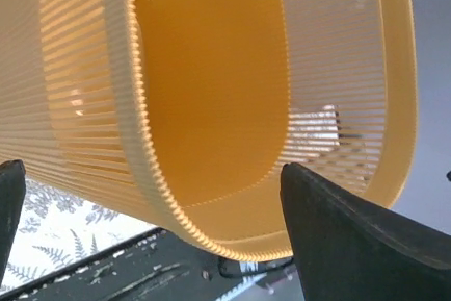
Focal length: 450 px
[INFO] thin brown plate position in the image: Thin brown plate not visible.
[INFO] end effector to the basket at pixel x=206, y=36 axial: 0.27 meters.
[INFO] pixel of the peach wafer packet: Peach wafer packet not found.
